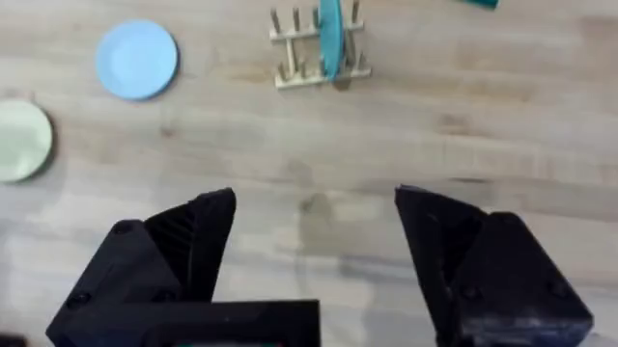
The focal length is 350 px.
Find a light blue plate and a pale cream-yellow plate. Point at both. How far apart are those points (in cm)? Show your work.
Light blue plate: pixel (136, 60), depth ≈ 49.0 cm
Pale cream-yellow plate: pixel (17, 141), depth ≈ 49.1 cm
Offset in the image plane ≈ 20.1 cm
Depth offset = 49.1 - 49.0 = 0.1 cm
Straight-line distance = √(offset in the image plane² + depth offset²) = √(20.1² + 0.1²) = 20.1 cm
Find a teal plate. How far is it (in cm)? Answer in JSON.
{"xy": [330, 38], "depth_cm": 38.4}
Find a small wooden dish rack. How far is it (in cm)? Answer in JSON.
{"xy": [307, 50], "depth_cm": 48.4}
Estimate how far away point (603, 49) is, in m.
0.468
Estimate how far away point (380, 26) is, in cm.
48.5
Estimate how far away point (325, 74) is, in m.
0.458
